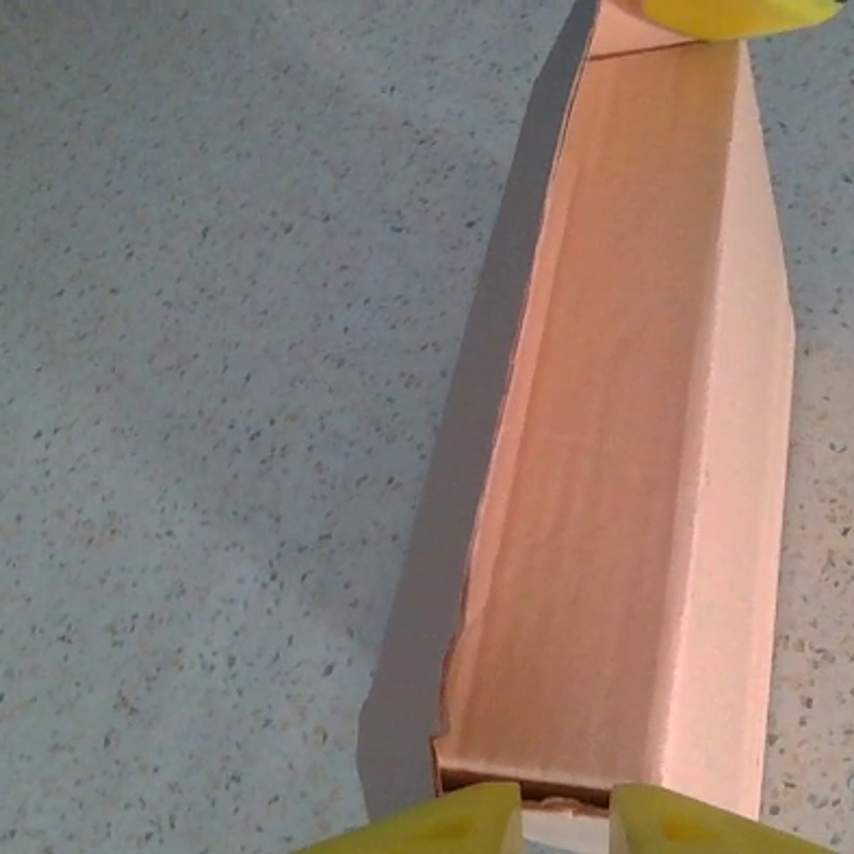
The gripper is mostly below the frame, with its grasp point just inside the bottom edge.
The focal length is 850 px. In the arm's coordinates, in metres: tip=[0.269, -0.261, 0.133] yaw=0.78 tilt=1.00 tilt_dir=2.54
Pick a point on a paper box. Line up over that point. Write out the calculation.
Paper box: at (616, 434)
Spot straight below the gripper: (594, 845)
Error right in the picture ≈ 0.005 m
Error up in the picture ≈ 0.057 m
Picture right, in the arm's axes = (cos(yaw), sin(yaw)) = (cos(0.78), sin(0.78)) = (0.711, 0.703)
Picture up, in the arm's axes = (-sin(yaw), cos(yaw)) = (-0.703, 0.711)
Move = error right · picture right + error up · picture up = 0.005 · (0.711, 0.703) + 0.057 · (-0.703, 0.711) = (-0.037, 0.044) m
Target = tip + move = (0.269, -0.261) + (-0.037, 0.044) = (0.232, -0.217) m
Distance to move = √((-0.037)² + 0.044²) = 0.057 m
Lined up to begin with (within 0.02 m)? 0.057 ≥ 0.02, so no
